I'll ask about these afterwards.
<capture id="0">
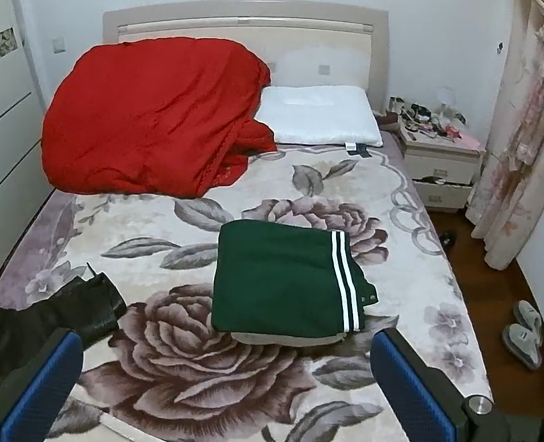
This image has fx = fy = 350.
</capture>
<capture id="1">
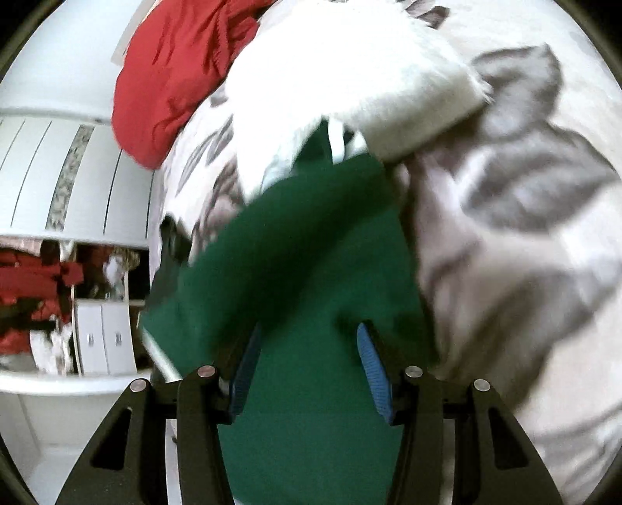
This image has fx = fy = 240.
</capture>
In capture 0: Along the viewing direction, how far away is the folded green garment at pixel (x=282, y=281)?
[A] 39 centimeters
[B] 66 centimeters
[B] 66 centimeters

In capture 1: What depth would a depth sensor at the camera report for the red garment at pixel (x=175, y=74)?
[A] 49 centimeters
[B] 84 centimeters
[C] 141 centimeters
[A] 49 centimeters

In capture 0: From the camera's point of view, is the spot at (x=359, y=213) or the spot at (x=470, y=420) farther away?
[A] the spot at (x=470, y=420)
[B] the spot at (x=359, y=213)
[B] the spot at (x=359, y=213)

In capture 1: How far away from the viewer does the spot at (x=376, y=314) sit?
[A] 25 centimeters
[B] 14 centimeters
[B] 14 centimeters

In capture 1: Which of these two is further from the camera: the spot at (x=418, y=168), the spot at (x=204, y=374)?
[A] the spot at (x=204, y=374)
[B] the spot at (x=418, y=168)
[B] the spot at (x=418, y=168)

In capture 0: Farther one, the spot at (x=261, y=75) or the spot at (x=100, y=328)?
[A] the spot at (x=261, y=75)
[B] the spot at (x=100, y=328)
[A] the spot at (x=261, y=75)

